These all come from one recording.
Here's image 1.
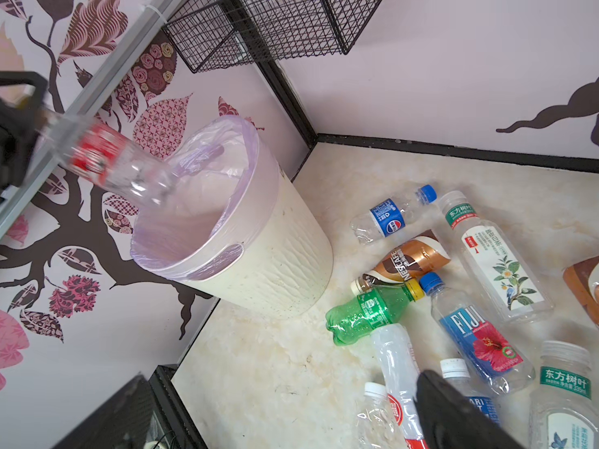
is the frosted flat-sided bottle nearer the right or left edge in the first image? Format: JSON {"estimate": "right"}
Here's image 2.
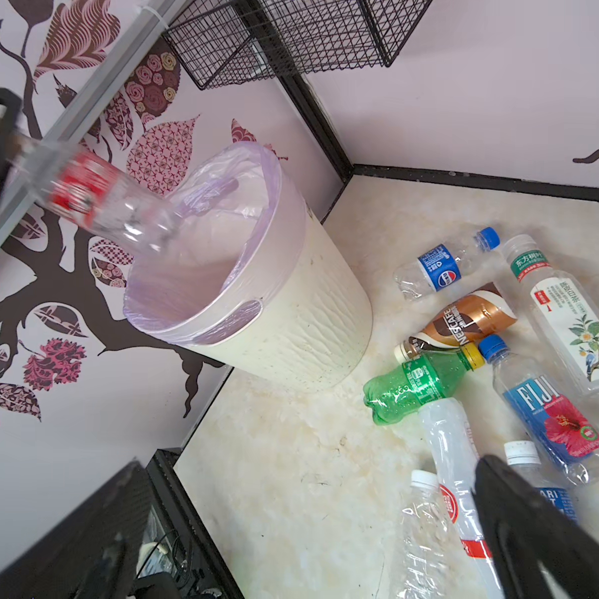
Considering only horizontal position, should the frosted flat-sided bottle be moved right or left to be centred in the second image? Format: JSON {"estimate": "left"}
